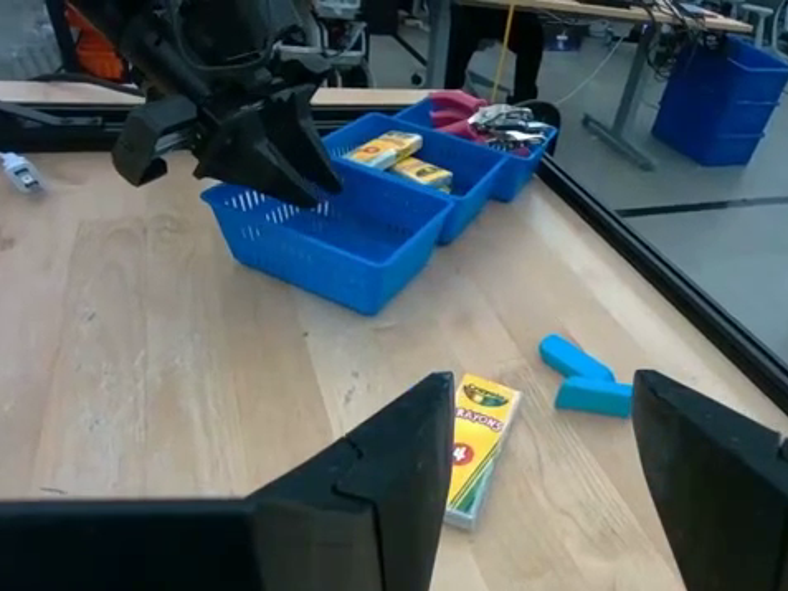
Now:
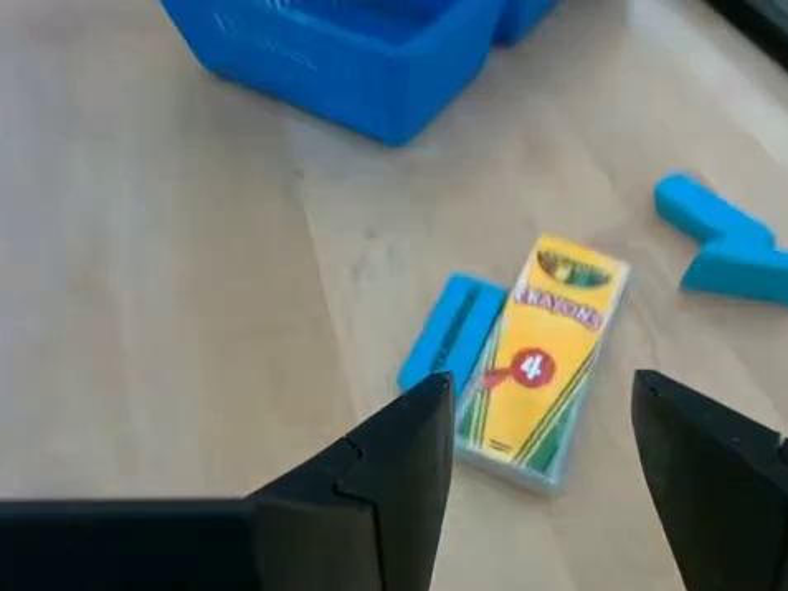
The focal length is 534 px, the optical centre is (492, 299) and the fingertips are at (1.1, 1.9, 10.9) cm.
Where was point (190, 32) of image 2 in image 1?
[230, 237]
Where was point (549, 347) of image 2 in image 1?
[469, 442]
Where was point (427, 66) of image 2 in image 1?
[393, 266]
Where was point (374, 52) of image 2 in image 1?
[363, 262]
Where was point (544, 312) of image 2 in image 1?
[467, 421]
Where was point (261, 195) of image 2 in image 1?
[279, 348]
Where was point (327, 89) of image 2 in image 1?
[325, 279]
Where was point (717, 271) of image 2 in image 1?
[575, 396]
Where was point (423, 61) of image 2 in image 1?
[392, 264]
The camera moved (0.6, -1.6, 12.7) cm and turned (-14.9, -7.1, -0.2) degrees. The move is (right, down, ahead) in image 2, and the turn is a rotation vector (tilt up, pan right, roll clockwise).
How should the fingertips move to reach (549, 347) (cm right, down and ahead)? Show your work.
Same point in image 1: (469, 442)
Lens distortion: small
With the camera's turn undone = (469, 442) rotated by (14.9, 7.1, 0.2) degrees = (535, 300)
Parallax in y = 300 − 347 = -47 px
Pixels from centre = 300 − 299 = 1 px
Depth = (focal length × move down − pixels from centre × move ahead) / parallax = (534 × (-1.6) − 1 × 12.7) / (-47) = (-854.4 − 12.7) / (-47) = -867.1 / (-47) = 18.4 cm
Right of the camera = (x − centre x) × depth / focal length = (549 − 492) × 18.4 / 534 = 2.0 cm
Down from the camera = (y − centre y) × depth / focal length = (347 − 299) × 18.4 / 534 = 1.7 cm
Offset = (right, down, depth) − fingertips = (2.0, 1.7, 18.4) − (1.1, 1.9, 10.9) = (0.9, -0.2, 7.5) cm
Between the fingers? no
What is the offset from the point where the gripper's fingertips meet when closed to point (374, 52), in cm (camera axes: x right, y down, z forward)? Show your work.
Same point in image 1: (363, 262)
Lens distortion: small
With the camera's turn undone = (363, 262) rotated by (14.9, 7.1, 0.2) degrees = (427, 119)
Parallax in y = 119 − 52 = 67 px
Pixels from centre = 119 − 299 = -180 px
Depth = (focal length × move down − pixels from centre × move ahead) / parallax = (534 × (-1.6) − (-180) × 12.7) / 67 = (-854.4 − (-2286)) / 67 = 1431.6 / 67 = 21.4 cm
Right of the camera = (x − centre x) × depth / focal length = (374 − 492) × 21.4 / 534 = -4.7 cm
Down from the camera = (y − centre y) × depth / focal length = (52 − 299) × 21.4 / 534 = -9.9 cm
Offset = (right, down, depth) − fingertips = (-4.7, -9.9, 21.4) − (1.1, 1.9, 10.9) = (-5.8, -11.8, 10.5) cm
Between the fingers? no
